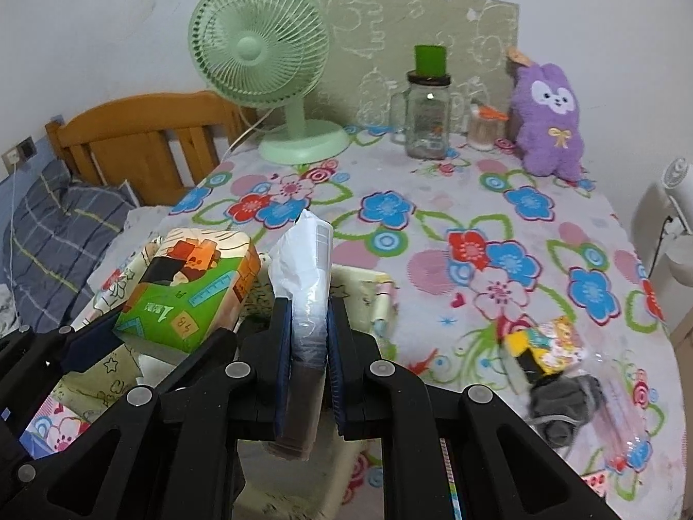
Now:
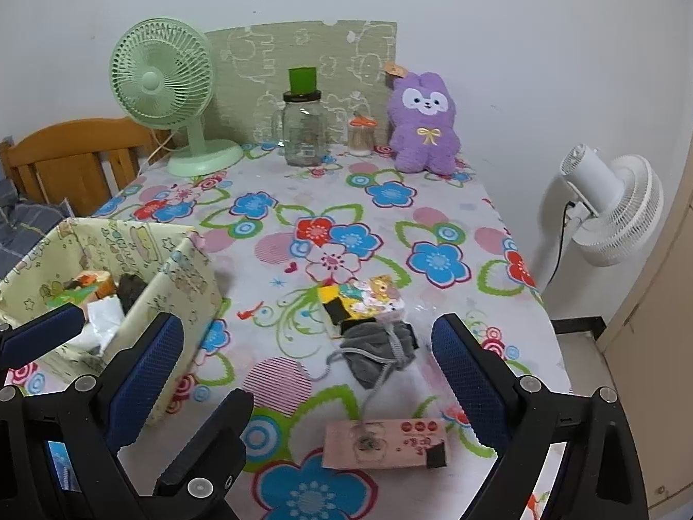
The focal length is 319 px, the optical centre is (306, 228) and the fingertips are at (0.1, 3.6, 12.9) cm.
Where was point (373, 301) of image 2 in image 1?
[559, 350]
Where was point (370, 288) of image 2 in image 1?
[556, 334]
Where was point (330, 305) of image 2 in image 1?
[522, 358]
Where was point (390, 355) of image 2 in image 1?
[583, 416]
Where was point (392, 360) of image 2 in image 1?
[583, 420]
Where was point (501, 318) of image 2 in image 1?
[645, 358]
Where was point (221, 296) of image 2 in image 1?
[387, 344]
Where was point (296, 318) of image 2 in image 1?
[477, 370]
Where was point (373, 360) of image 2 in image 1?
[571, 424]
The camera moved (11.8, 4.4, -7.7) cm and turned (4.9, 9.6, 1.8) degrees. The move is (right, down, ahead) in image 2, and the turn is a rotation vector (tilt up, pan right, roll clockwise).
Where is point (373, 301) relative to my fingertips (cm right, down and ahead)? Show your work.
Same point in image 1: (559, 350)
Lens distortion: too large to triangulate
Depth by eye ≈ 28.9 cm
Right of the camera ≈ 6.3 cm
Down from the camera ≈ 6.9 cm
From the fingertips = (right, down, depth) − fingertips = (6.3, 6.9, 28.9) − (0.1, 3.6, 12.9) = (6.2, 3.3, 16.0) cm
Between the fingers? no
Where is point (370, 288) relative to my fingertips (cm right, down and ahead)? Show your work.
Same point in image 1: (556, 334)
Lens distortion: too large to triangulate
Depth by eye ≈ 29.9 cm
Right of the camera ≈ 6.2 cm
Down from the camera ≈ 5.8 cm
From the fingertips = (right, down, depth) − fingertips = (6.2, 5.8, 29.9) − (0.1, 3.6, 12.9) = (6.1, 2.2, 17.0) cm
Between the fingers? no
